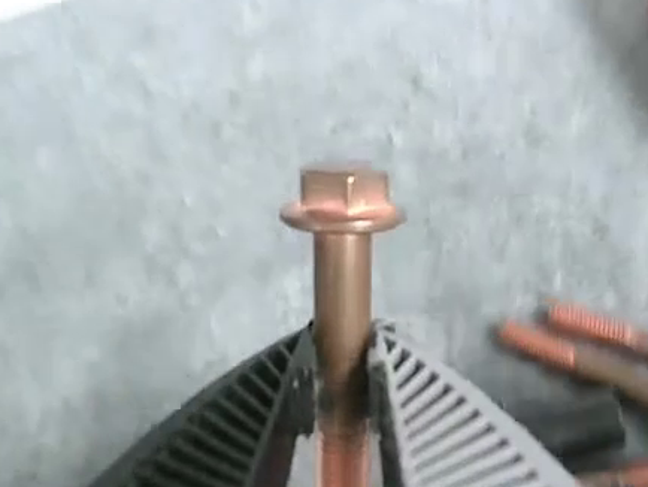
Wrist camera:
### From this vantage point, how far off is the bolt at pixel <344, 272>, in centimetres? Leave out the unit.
10.9

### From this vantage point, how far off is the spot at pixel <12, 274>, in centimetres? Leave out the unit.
27.9

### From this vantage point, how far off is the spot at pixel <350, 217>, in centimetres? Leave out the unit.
10.5

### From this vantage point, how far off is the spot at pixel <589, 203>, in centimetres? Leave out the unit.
24.8

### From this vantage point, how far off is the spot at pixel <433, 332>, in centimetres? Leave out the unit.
23.1

